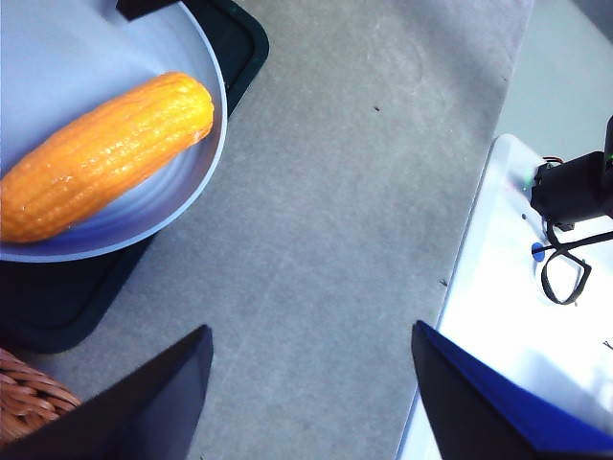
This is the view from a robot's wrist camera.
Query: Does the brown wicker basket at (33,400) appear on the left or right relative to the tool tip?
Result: Left, no doubt.
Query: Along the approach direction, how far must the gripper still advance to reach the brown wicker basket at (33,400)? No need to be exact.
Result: 4 centimeters in the pointing direction.
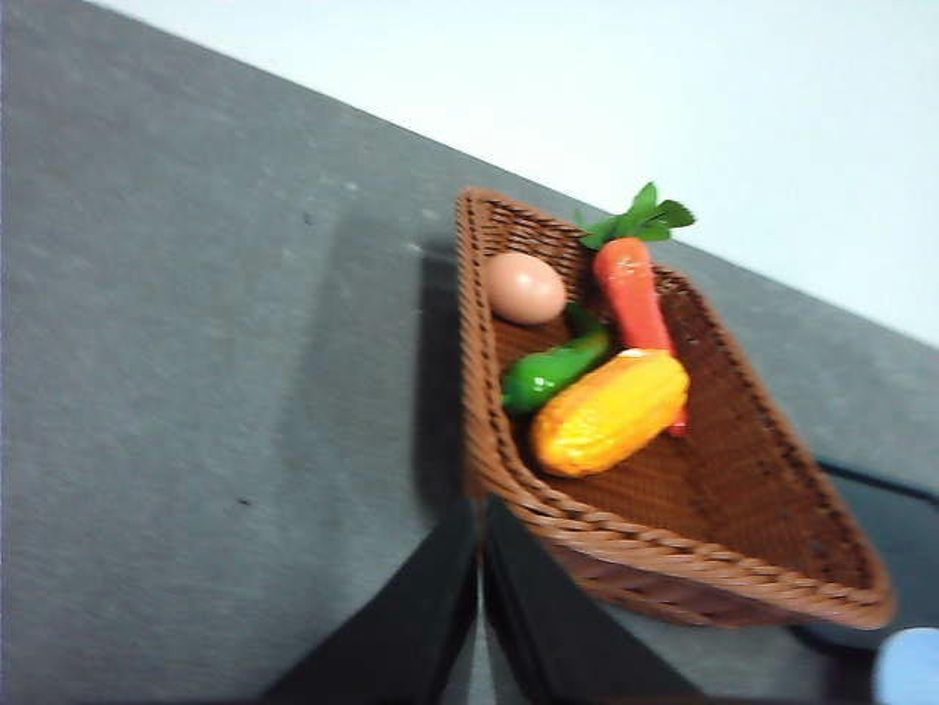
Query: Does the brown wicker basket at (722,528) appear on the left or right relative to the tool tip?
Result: Right, no doubt.
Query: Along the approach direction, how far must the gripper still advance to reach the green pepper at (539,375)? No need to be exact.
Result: 21 centimeters in the pointing direction.
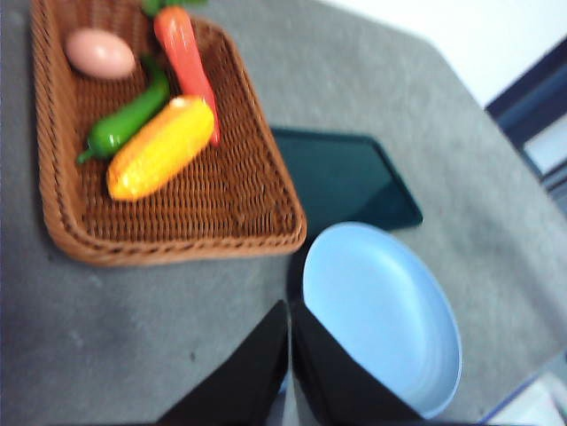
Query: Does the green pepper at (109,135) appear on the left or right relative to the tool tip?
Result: Left, no doubt.
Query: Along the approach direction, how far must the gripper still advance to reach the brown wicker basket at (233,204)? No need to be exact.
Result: 27 centimeters in the pointing direction.
